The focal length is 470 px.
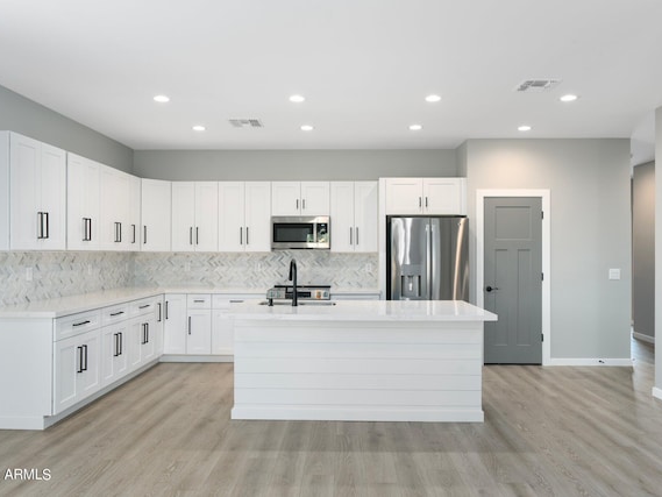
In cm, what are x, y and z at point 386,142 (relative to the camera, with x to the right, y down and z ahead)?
(70, -133, 584)

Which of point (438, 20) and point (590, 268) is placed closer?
point (438, 20)

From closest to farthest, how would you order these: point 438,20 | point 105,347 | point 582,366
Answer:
point 438,20, point 105,347, point 582,366

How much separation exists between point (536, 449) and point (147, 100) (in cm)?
427

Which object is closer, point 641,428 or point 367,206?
point 641,428

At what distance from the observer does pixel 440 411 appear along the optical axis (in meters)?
3.74

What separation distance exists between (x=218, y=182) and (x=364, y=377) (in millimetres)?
3448

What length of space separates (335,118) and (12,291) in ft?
11.0

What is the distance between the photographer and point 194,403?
4247 mm

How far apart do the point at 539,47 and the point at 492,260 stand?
300 cm

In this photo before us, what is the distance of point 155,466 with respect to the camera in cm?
300

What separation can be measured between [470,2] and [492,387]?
142 inches

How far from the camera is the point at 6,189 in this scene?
11.7 ft

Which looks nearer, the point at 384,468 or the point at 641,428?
the point at 384,468

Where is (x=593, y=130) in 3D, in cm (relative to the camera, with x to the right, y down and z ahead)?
(299, -134, 525)

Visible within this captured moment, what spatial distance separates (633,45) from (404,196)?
2983 mm

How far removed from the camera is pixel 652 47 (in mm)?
3092

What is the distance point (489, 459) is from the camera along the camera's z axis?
3067 mm

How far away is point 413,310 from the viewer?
3744 millimetres

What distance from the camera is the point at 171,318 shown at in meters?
5.78

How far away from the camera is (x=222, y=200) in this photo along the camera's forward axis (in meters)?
6.06

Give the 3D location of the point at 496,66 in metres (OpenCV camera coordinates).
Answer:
(1.23, -1.35, 3.44)

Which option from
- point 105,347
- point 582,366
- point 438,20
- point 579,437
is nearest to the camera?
point 438,20
